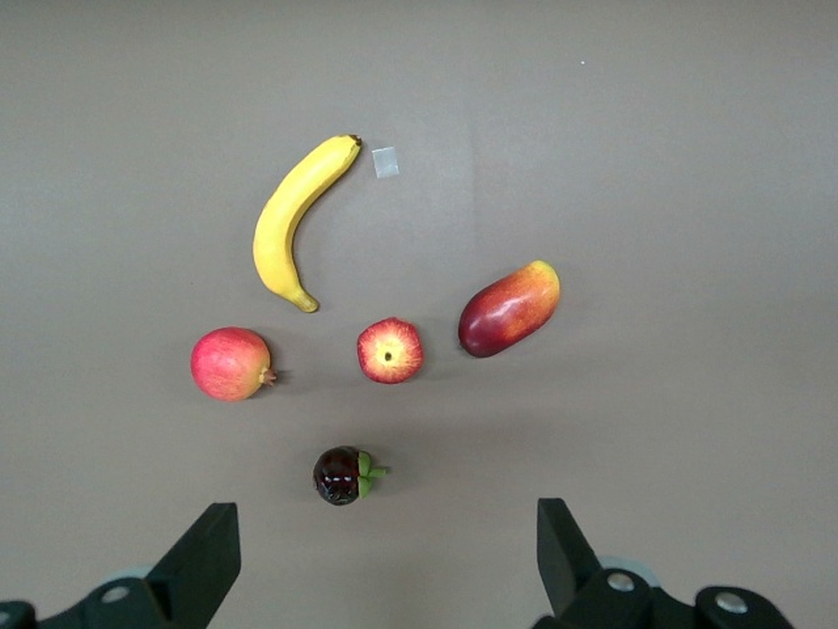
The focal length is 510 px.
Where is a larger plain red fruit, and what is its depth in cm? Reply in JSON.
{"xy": [232, 364], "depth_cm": 50.5}
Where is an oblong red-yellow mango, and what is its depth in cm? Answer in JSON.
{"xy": [508, 309], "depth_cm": 50.2}
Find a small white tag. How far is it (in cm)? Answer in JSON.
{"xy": [385, 161], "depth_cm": 53.8}
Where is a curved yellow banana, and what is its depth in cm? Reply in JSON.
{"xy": [291, 219], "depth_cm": 52.1}
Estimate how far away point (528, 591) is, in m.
0.598
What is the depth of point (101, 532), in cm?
60.4
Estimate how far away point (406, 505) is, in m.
0.588
